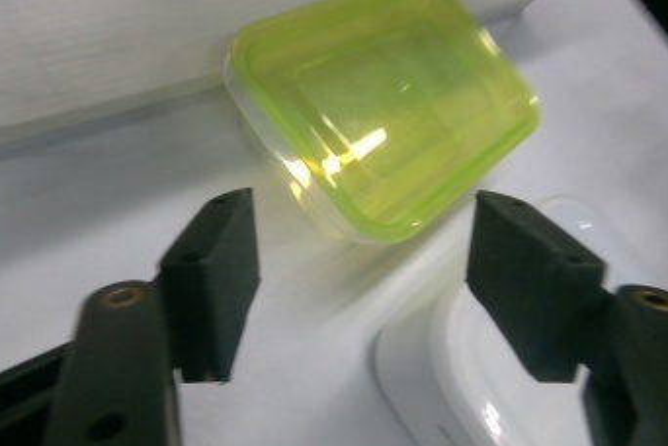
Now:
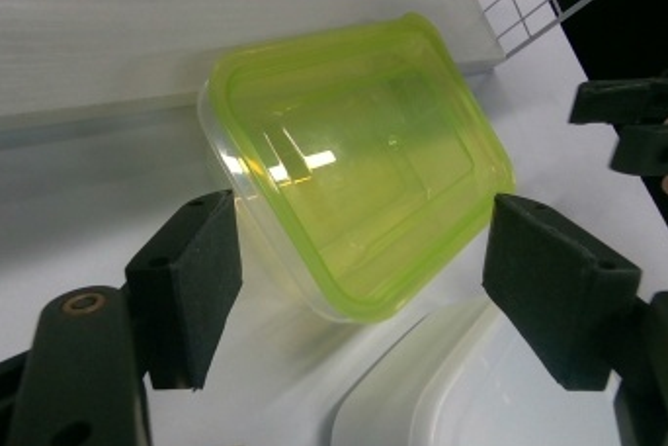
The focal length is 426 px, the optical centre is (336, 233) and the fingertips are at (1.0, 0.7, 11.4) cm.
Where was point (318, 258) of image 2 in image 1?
[350, 204]
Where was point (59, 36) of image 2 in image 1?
[114, 40]
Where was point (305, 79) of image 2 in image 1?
[318, 44]
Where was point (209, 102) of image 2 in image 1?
[233, 73]
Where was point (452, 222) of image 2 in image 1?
[475, 152]
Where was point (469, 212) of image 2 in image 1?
[492, 142]
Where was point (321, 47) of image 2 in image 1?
[329, 14]
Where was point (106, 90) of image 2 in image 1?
[153, 78]
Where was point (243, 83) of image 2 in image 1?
[261, 51]
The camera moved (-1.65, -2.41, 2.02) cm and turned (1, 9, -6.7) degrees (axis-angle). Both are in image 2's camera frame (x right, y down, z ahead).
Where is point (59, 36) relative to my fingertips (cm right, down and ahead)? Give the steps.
In image 1: (114, 40)
Lens distortion: small
Without the rotation = (114, 40) rotated by (-1, -9, 6.7) degrees = (50, 0)
Parallax in y = 0 - 36 = -36 px
Pixels from centre = 0 - 233 = -233 px
Depth = (focal length * move down - pixels from centre * move ahead) / parallax = (426 * (-2.41) - (-233) * 2.02) / (-36) = (-1026.66 - (-470.66)) / (-36) = -556 / (-36) = 15.4 cm
Right of the camera ≈ -10.1 cm
Down from the camera ≈ -7.3 cm
Offset = (right, down, depth) - fingertips = (-10.1, -7.3, 15.4) - (1.0, 0.7, 11.4) = (-11.1, -8.0, 4.0) cm
Would the fingertips close on that exact spot? no
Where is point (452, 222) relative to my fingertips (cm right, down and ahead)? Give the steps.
In image 1: (475, 152)
Lens distortion: small
Without the rotation = (475, 152) rotated by (-1, -9, 6.7) degrees = (411, 175)
Parallax in y = 175 - 222 = -47 px
Pixels from centre = 175 - 233 = -58 px
Depth = (focal length * move down - pixels from centre * move ahead) / parallax = (426 * (-2.41) - (-58) * 2.02) / (-47) = (-1026.66 - (-117.16)) / (-47) = -909.5 / (-47) = 19.4 cm
Right of the camera = (x - centre x) * depth / focal length = (452 - 336) * 19.4 / 426 = 5.3 cm
Down from the camera = (y - centre y) * depth / focal length = (222 - 233) * 19.4 / 426 = -0.5 cm
Offset = (right, down, depth) - fingertips = (5.3, -0.5, 19.4) - (1.0, 0.7, 11.4) = (4.3, -1.2, 8.0) cm
Would the fingertips close on that exact spot? no
